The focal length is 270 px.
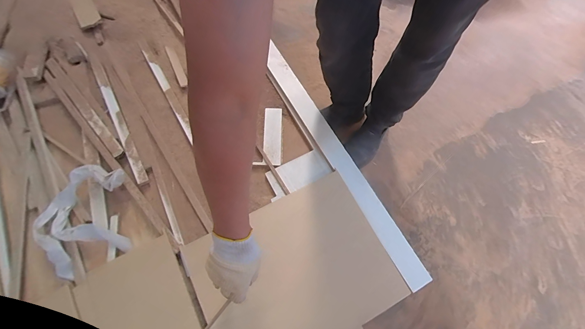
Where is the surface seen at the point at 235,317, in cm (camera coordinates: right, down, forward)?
(-12.7, 33.9, 60.7)

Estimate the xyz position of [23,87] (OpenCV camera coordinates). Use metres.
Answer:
(-0.779, -0.222, 0.789)

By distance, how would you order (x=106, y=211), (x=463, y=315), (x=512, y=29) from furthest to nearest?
(x=512, y=29), (x=463, y=315), (x=106, y=211)

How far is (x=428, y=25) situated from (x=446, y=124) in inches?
21.71

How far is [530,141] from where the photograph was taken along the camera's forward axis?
101.9 centimetres

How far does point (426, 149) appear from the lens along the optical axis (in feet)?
3.203

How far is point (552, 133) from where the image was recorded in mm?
1036

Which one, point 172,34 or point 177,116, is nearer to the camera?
point 177,116

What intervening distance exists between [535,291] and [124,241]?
1.181 m

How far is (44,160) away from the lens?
0.740 metres

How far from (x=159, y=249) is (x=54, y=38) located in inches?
28.49

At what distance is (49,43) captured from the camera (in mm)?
832

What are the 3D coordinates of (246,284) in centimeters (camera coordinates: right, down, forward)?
(-8.1, 21.1, 48.2)

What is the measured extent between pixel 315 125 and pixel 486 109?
73.6cm

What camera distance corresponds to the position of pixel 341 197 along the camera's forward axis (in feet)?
2.404

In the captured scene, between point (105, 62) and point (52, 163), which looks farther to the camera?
point (105, 62)

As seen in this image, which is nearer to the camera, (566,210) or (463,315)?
(463,315)

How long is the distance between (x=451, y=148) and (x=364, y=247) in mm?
550

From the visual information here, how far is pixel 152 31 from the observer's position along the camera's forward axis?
89.2cm

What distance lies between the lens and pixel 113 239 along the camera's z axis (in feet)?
2.226

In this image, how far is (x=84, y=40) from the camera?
844mm

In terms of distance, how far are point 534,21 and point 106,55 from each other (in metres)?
1.770

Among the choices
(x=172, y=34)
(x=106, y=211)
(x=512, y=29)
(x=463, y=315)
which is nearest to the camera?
(x=106, y=211)
